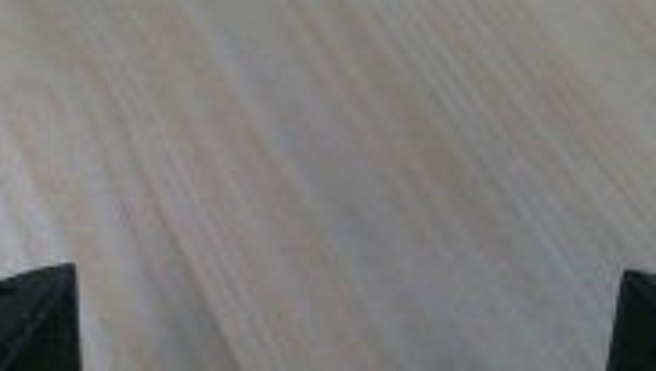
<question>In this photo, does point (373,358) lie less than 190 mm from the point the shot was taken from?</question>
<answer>Yes</answer>
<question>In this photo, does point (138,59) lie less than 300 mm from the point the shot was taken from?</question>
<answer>Yes</answer>
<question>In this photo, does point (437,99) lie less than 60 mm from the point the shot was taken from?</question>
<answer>No</answer>
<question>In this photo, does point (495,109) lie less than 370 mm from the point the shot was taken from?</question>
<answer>Yes</answer>
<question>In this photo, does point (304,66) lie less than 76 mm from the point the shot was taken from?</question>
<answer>No</answer>
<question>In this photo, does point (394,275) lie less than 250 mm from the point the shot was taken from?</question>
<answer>Yes</answer>
